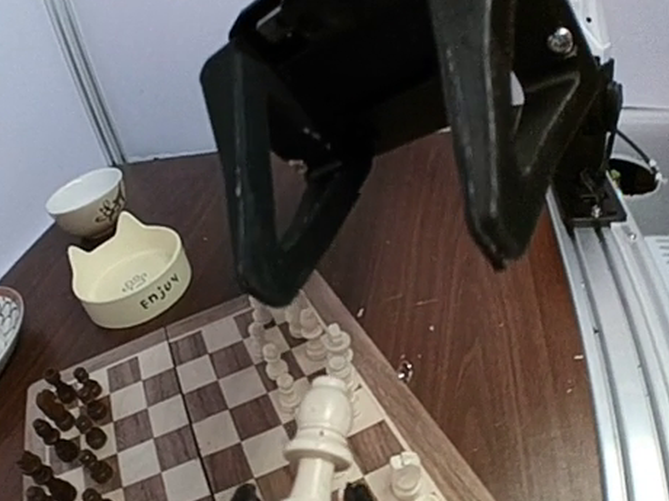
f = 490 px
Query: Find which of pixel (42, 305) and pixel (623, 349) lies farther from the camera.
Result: Pixel (42, 305)
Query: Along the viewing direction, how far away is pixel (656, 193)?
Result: 0.468m
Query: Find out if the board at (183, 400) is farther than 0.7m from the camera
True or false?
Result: False
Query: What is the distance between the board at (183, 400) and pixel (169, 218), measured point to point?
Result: 0.337m
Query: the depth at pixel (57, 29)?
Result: 0.718m
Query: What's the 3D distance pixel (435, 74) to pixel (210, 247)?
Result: 0.439m
